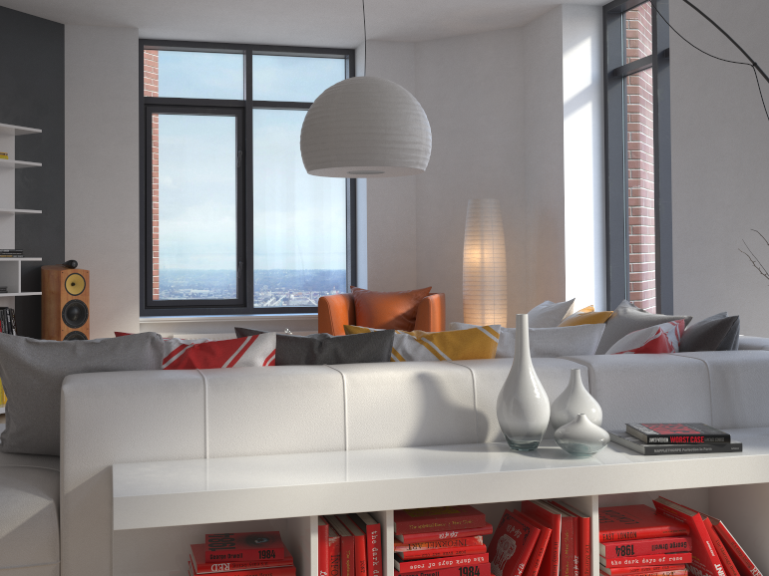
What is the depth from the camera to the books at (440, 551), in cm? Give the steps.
Opposite edges: (394, 550), (486, 551)
Physical size across the line of sight ~ 25.4 cm
Size in the image = sqrt((486 - 394)**2 + (551 - 550)**2) = 92 px
Focal length ~ 880 px
Depth = focal length * physical size / size in the image = 880 * 25.4 / 92 = 243.0 cm
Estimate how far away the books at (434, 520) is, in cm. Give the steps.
Opposite edges: (394, 522), (485, 516)
Physical size across the line of sight ~ 25.3 cm
Size in the image = sqrt((485 - 394)**2 + (522 - 516)**2) = 91 px
Depth = focal length * physical size / size in the image = 880 * 25.3 / 91 = 244.7 cm
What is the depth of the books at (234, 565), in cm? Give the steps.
Opposite edges: (190, 558), (292, 558)
Physical size across the line of sight ~ 27.6 cm
Size in the image = 292 - 190 = 102 px
Depth = focal length * physical size / size in the image = 880 * 27.6 / 102 = 238.1 cm
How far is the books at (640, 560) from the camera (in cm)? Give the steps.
Opposite edges: (599, 562), (692, 558)
Physical size across the line of sight ~ 27.2 cm
Size in the image = sqrt((692 - 599)**2 + (562 - 558)**2) = 93 px
Depth = focal length * physical size / size in the image = 880 * 27.2 / 93 = 257.4 cm
